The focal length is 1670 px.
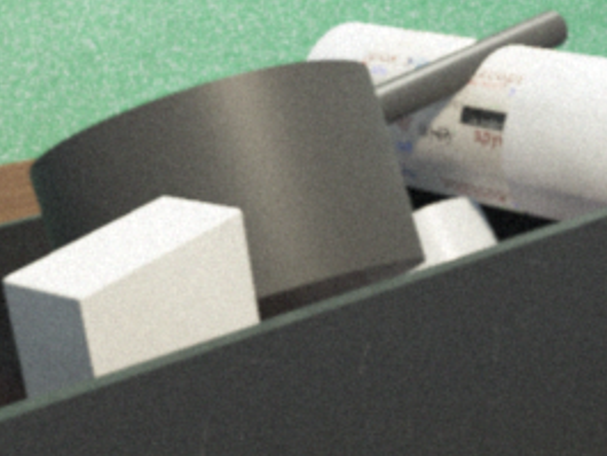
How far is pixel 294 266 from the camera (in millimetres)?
709

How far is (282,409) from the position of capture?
503 millimetres

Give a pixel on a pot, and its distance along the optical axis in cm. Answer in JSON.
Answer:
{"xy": [273, 166], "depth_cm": 71.5}

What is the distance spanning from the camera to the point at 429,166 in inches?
36.08

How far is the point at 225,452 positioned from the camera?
48.8cm

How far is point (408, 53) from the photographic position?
0.933 m

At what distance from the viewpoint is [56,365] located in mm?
617

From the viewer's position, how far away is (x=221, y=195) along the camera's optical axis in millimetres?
710

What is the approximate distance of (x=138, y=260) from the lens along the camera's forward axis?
0.618 metres

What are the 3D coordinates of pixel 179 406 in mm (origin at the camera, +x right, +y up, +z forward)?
(-35, -51, 477)
